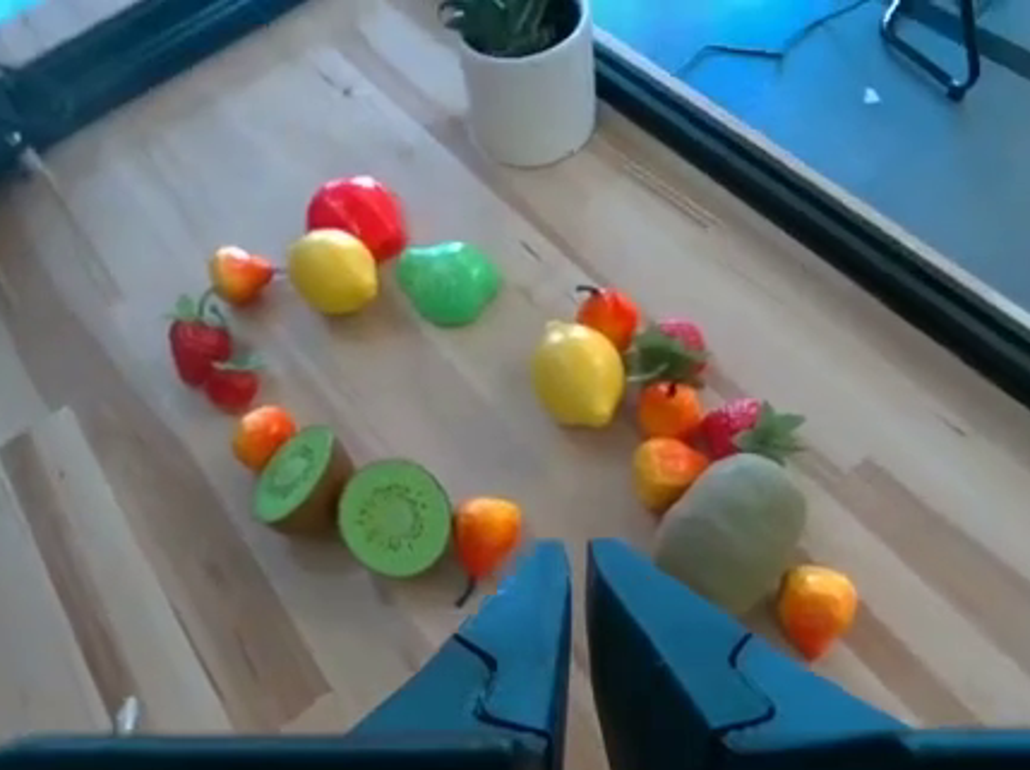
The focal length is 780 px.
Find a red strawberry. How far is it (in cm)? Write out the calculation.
Position in the image: (200, 334)
Opposite edges: (189, 297), (209, 376)
Span in pixels = sqrt((209 - 189)**2 + (376 - 297)**2) = 81 px
Physical span ~ 4.2 cm
Depth = focal length * physical span / span in pixels = 780 * 4.2 / 81 = 40.4 cm
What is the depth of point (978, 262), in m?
1.376
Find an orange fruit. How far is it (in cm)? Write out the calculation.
Position in the image: (265, 428)
Opposite edges: (239, 456), (282, 408)
Span in pixels = sqrt((282 - 239)**2 + (456 - 408)**2) = 64 px
Physical span ~ 3.1 cm
Depth = focal length * physical span / span in pixels = 780 * 3.1 / 64 = 37.8 cm
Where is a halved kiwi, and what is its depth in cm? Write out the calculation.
Position in the image: (392, 507)
Opposite edges: (396, 459), (396, 576)
Span in pixels = 576 - 459 = 117 px
Physical span ~ 5.0 cm
Depth = focal length * physical span / span in pixels = 780 * 5.0 / 117 = 33.3 cm
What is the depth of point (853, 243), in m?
0.385
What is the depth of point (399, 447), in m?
0.385
